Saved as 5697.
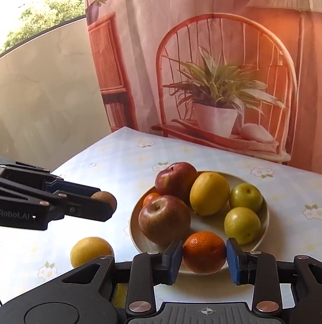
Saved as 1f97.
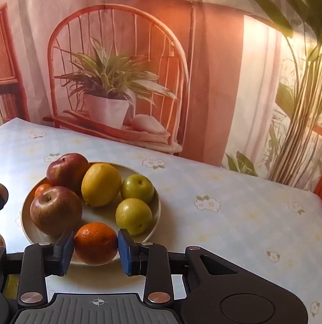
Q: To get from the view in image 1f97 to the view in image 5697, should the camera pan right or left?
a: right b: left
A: b: left
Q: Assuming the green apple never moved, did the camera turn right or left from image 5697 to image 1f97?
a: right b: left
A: a: right
